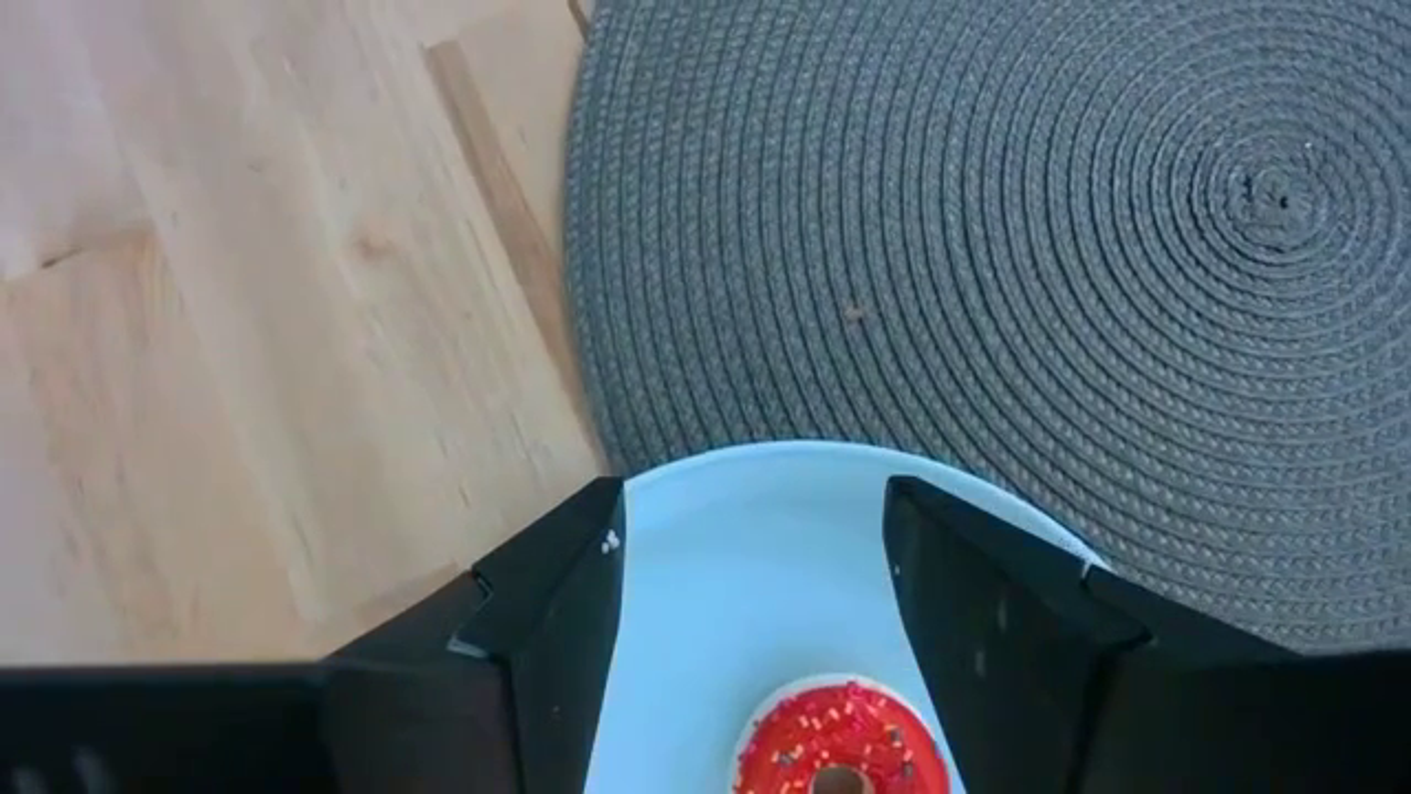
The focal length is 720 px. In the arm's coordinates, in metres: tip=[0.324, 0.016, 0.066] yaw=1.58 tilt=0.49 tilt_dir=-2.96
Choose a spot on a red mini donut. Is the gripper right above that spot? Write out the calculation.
Red mini donut: at (834, 724)
Going straight down, the gripper lands at: (768, 506)
Gap right in the image ≈ 0.015 m
Gap up in the image ≈ -0.048 m
Image right, in the arm's axes = (cos(yaw), sin(yaw)) = (cos(1.58), sin(1.58)) = (-0.009, 1.000)
Image up, in the arm's axes = (-sin(yaw), cos(yaw)) = (-1.000, -0.009)
Move = gap right × image right + gap up × image up = 0.015 × (-0.009, 1.000) + (-0.048) × (-1.000, -0.009) = (0.048, 0.015) m
Goal = tip + move = (0.324, 0.016) + (0.048, 0.015) = (0.372, 0.031) m
Length of the move = √(0.048² + 0.015²) = 0.050 m
Lined up (within 0.02 m)? 0.050 ≥ 0.02, so no
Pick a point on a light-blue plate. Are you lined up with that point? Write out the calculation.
Light-blue plate: at (757, 587)
Going straight down, the gripper lands at: (768, 506)
Gap right in the image ≈ -0.003 m
Gap up in the image ≈ -0.021 m
Image right, in the arm's axes = (cos(yaw), sin(yaw)) = (cos(1.58), sin(1.58)) = (-0.009, 1.000)
Image up, in the arm's axes = (-sin(yaw), cos(yaw)) = (-1.000, -0.009)
Move = gap right × image right + gap up × image up = -0.003 × (-0.009, 1.000) + (-0.021) × (-1.000, -0.009) = (0.021, -0.003) m
Goal = tip + move = (0.324, 0.016) + (0.021, -0.003) = (0.345, 0.013) m
Length of the move = √(0.021² + (-0.003)²) = 0.021 m
Lined up (within 0.02 m)? 0.021 ≥ 0.02, so no
